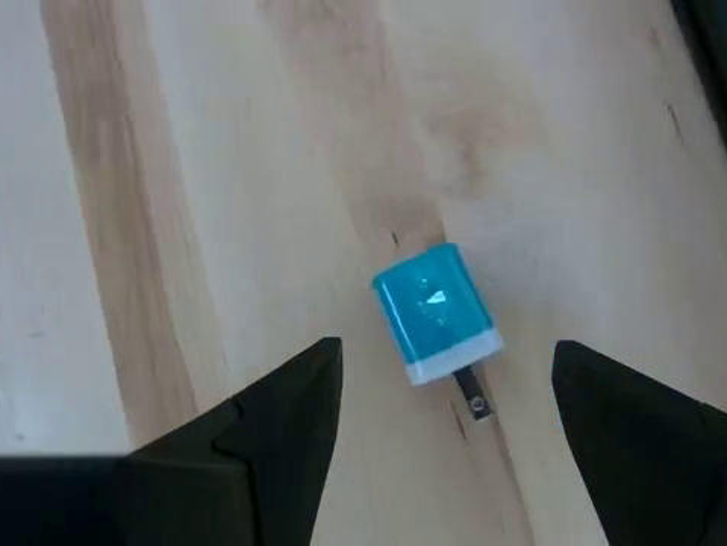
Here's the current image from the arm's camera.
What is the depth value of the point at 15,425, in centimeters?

19.8 cm.

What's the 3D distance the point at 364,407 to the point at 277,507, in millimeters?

98 mm.

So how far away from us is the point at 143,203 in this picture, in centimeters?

19.4 cm.

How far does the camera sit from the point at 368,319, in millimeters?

168 mm.

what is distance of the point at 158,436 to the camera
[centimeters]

18.3 cm.

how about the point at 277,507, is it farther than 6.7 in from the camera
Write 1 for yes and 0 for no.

0

